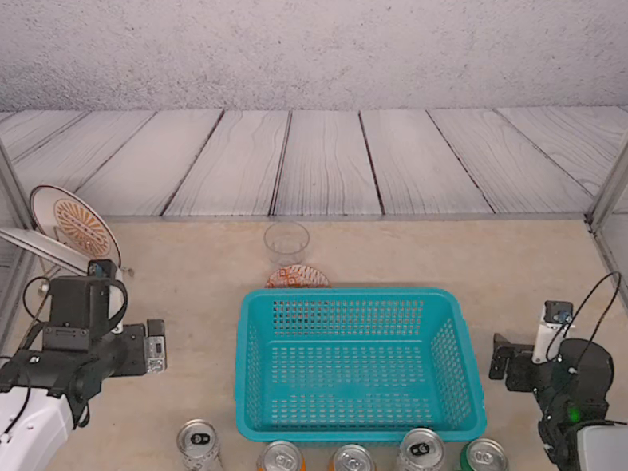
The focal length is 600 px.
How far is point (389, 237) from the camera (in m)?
1.211
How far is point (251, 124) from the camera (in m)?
1.101
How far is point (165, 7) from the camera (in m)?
0.939
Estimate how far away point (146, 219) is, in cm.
126.5
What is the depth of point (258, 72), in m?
1.026
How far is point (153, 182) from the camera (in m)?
1.209
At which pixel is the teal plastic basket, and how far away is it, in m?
(326, 366), 1.020 m
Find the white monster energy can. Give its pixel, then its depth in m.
(417, 469), 0.759 m
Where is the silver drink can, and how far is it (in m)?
(200, 446), 0.780 m
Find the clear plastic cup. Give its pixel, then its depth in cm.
(286, 243), 115.9 cm
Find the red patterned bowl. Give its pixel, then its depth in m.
(287, 276), 1.088 m
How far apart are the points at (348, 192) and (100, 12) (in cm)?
56.4
